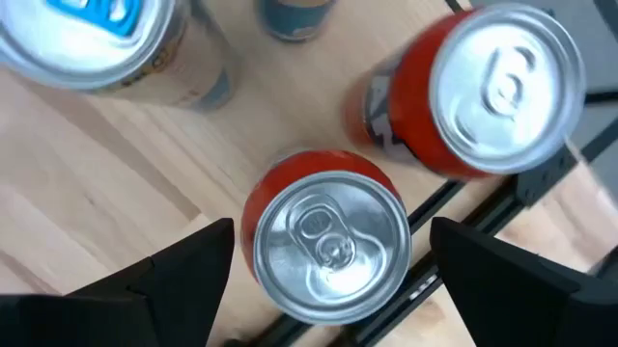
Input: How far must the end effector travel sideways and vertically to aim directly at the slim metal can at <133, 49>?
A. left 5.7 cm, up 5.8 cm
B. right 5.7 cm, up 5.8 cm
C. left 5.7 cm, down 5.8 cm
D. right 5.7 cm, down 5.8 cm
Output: A
